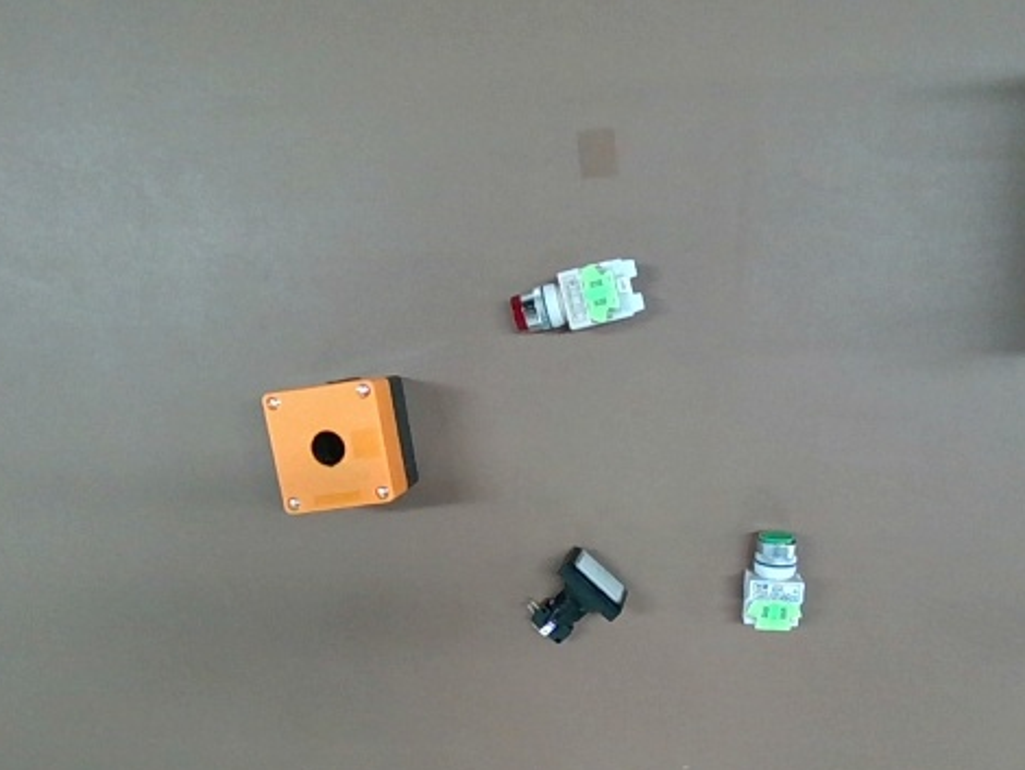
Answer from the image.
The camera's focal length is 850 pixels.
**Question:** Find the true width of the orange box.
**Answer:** 8.5 centimeters

